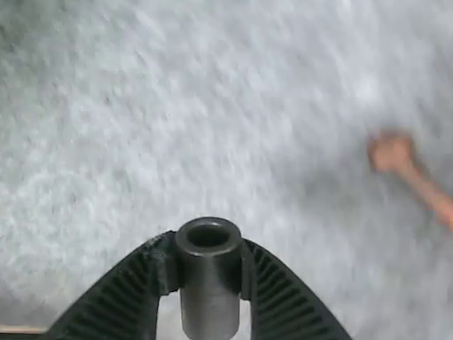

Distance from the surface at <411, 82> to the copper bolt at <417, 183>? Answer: 4.5 cm
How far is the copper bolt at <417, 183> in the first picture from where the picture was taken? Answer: 18.3 cm
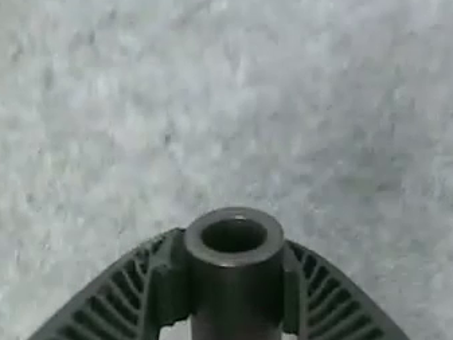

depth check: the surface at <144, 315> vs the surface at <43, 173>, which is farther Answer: The surface at <43, 173>
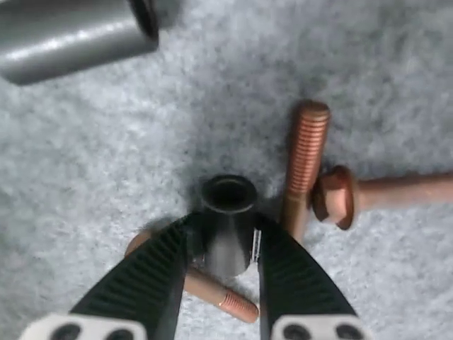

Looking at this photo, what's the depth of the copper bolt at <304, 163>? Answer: 9.6 cm
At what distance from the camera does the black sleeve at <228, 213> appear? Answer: 9.5 cm
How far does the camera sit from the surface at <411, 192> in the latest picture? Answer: 10.3 cm
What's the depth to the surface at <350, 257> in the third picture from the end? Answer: 21.2 cm
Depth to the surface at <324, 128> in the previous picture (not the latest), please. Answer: 30.3 cm
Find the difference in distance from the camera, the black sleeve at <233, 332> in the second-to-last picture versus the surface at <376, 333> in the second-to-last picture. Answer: 2.6 cm
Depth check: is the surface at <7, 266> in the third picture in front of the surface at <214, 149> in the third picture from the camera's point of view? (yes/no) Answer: No
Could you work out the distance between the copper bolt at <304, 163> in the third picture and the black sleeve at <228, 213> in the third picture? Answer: 2.8 cm
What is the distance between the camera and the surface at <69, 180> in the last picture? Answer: 10.9 cm
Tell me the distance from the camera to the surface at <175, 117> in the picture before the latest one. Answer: 31.0 cm
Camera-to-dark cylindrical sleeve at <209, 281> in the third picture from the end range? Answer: 11.9 cm
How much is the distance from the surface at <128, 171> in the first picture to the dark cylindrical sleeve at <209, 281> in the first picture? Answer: 9.2 cm
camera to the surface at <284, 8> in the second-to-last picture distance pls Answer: 32.8 cm
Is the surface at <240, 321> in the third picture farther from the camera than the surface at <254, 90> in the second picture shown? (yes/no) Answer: No
